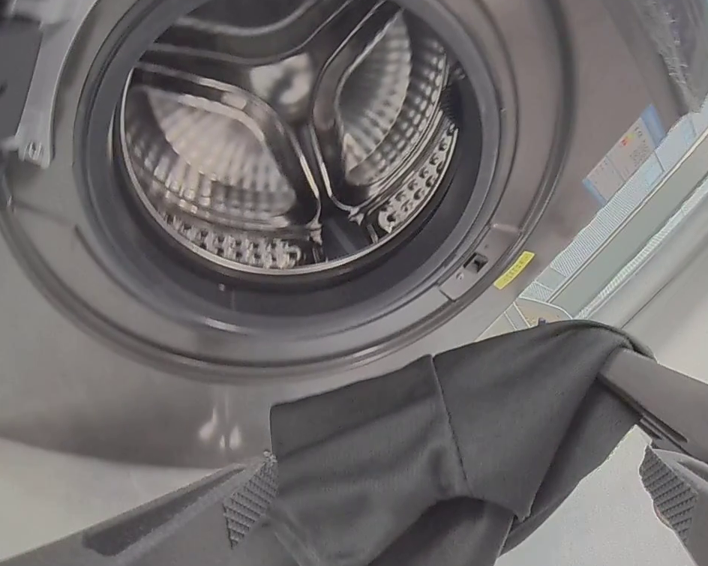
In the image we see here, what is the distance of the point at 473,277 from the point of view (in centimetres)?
40.0

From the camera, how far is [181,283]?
33.4cm

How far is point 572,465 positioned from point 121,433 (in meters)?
0.480

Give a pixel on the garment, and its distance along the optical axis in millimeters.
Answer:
(406, 483), 124 millimeters

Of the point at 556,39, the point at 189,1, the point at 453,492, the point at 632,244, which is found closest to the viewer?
the point at 453,492

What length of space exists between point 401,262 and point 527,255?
138 millimetres

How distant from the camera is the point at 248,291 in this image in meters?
0.396

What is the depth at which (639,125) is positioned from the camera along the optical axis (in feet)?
0.982

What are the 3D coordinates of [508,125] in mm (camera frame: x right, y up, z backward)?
(124, 132, -289)

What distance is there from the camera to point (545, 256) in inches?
15.82

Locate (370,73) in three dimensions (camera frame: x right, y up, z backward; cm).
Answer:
(1.2, 29.4, -50.9)

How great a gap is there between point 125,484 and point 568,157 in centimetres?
64.8

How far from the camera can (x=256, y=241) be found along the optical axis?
604mm

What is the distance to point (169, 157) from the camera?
51.4cm

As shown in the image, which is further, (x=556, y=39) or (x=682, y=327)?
(x=682, y=327)

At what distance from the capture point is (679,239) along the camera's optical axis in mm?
1587

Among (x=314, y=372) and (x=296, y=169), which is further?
(x=296, y=169)

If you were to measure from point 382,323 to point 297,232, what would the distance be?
0.289m
